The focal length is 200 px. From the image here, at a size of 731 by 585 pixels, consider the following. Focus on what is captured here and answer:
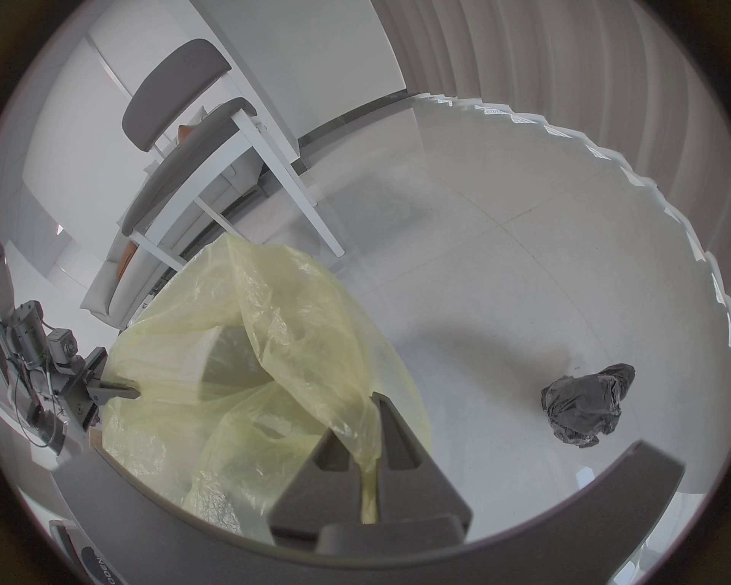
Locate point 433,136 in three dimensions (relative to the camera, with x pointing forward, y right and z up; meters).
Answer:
(0.764, 0.329, 0.752)

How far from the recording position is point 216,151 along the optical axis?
25.8 centimetres

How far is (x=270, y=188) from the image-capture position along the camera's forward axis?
123.3 cm

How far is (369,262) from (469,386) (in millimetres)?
364

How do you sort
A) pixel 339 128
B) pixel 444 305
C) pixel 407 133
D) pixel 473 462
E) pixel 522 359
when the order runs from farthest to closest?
pixel 339 128 → pixel 407 133 → pixel 444 305 → pixel 522 359 → pixel 473 462

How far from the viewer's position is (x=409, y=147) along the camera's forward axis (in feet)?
2.546

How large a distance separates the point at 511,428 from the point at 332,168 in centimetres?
122.9

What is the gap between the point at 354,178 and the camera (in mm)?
797

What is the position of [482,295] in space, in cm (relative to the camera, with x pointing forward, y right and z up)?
(35.6, 23.2, -0.5)

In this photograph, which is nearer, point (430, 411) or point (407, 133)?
point (430, 411)

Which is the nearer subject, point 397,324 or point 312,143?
point 397,324

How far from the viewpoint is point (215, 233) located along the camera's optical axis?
1.292 m

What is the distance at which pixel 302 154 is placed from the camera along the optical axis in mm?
1407

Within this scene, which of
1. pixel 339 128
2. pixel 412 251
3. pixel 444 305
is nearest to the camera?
pixel 444 305

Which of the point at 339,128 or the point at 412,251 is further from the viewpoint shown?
the point at 339,128

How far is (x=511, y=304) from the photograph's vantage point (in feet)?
1.063

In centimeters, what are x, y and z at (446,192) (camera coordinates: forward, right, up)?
(53.6, 24.8, 30.7)

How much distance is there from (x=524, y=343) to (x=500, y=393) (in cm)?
9.8

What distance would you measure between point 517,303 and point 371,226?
44.1 centimetres

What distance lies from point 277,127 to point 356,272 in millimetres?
1052

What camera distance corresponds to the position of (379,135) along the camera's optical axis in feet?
3.260

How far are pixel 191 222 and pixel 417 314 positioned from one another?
1539 millimetres

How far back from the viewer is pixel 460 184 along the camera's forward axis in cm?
53.1
